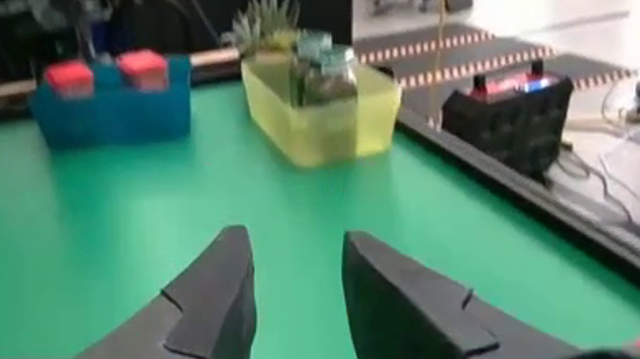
Can you see the blue bin? (yes/no)
=> Yes.
What's the distance from my viewpoint to the surface at x=440, y=336, in inches?
=> About 2.6 inches.
Depth to the surface at x=63, y=33, please. (Unit: inches)
=> About 24.5 inches.
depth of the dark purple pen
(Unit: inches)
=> Can't see any dark purple pen.
